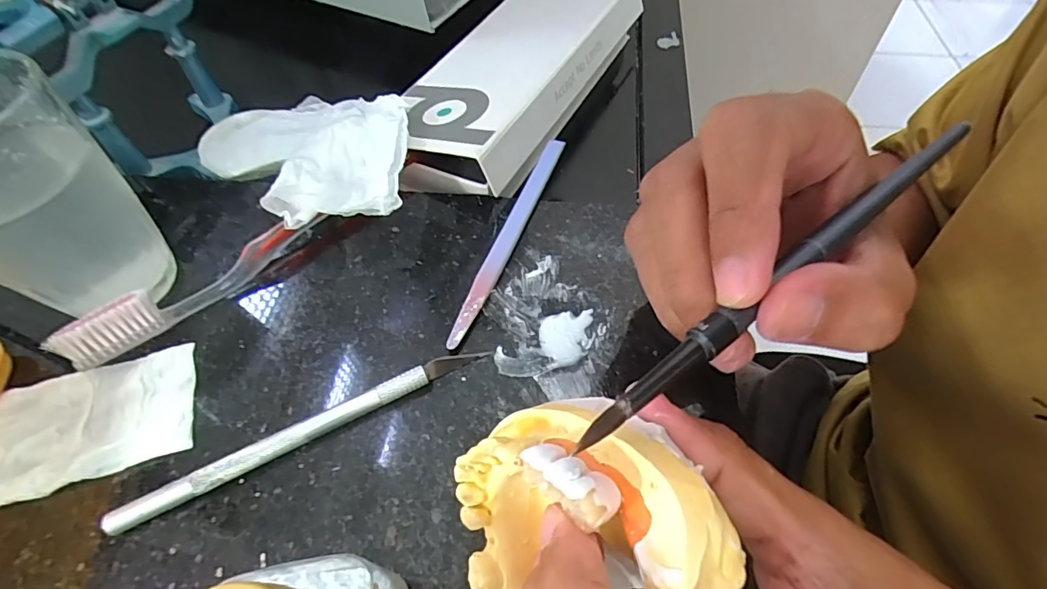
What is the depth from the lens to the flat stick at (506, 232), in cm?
24.1
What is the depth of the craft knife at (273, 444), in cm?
18.6
